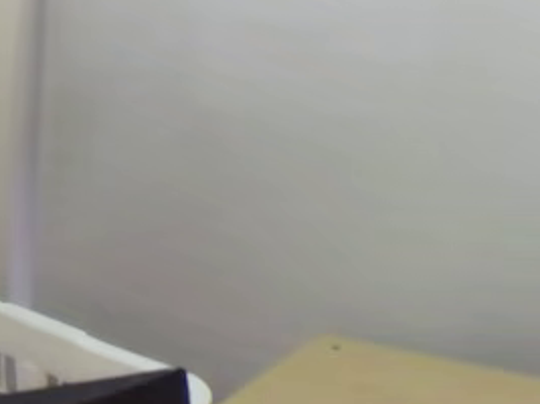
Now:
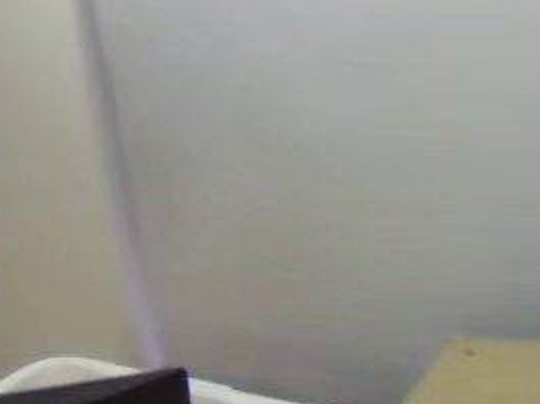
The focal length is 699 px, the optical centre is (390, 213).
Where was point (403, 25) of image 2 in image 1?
[338, 15]
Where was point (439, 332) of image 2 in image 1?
[310, 332]
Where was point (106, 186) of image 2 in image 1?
[13, 124]
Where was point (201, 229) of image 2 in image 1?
[95, 185]
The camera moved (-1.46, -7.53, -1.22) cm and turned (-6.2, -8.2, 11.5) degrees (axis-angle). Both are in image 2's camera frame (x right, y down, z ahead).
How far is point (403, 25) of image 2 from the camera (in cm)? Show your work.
In image 1: (338, 15)
Lens distortion: too large to triangulate
Depth ≈ 62.9 cm
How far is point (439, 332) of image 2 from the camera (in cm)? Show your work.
In image 1: (310, 332)
Lens distortion: small
Corrected for the turn = (310, 332) rotated by (6.2, 8.2, -11.5) degrees = (428, 259)
Disparity in y = 259 - 332 = -73 px
Pixels from centre = 259 - 213 = 46 px
Depth = (focal length × move down - pixels from centre × move ahead) / disparity = (699 × (-7.53) - 46 × (-1.22)) / (-73) = (-5263.47 - (-56.12)) / (-73) = -5207.35 / (-73) = 71.3 cm
